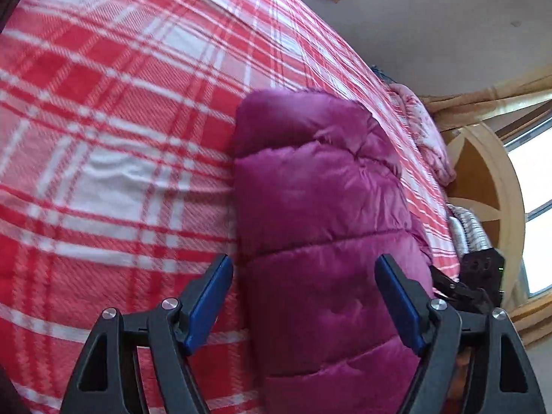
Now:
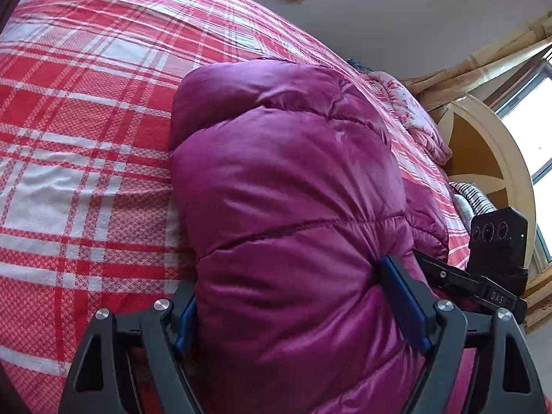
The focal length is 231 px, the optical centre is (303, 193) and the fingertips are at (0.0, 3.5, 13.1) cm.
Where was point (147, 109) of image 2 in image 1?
[209, 109]
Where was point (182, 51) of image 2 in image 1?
[235, 50]
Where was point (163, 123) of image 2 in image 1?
[224, 127]
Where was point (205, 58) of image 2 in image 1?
[254, 60]
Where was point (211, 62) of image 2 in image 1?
[260, 67]
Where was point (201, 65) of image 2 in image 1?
[254, 71]
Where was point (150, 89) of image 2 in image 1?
[210, 89]
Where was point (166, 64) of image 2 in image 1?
[223, 63]
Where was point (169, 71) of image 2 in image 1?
[226, 71]
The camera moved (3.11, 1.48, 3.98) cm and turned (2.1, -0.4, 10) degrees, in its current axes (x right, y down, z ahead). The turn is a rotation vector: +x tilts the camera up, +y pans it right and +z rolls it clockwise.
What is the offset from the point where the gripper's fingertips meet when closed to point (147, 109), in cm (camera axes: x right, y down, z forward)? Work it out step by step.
Match in image 1: (209, 109)
Lens distortion: too large to triangulate
Depth ≈ 13.9 cm
Right of the camera ≈ -12.0 cm
Down from the camera ≈ -6.5 cm
Offset = (right, down, depth) - fingertips = (-12.0, -6.5, 13.9) - (0.0, 3.5, 13.1) = (-12.0, -10.0, 0.8) cm
Would closing now pinch that exact spot? no
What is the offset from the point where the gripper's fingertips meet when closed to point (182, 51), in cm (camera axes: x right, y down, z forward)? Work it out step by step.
Match in image 1: (235, 50)
Lens distortion: too large to triangulate
Depth ≈ 20.4 cm
Right of the camera ≈ -14.2 cm
Down from the camera ≈ -16.6 cm
Offset = (right, down, depth) - fingertips = (-14.2, -16.6, 20.4) - (0.0, 3.5, 13.1) = (-14.2, -20.1, 7.3) cm
Would closing now pinch that exact spot? no
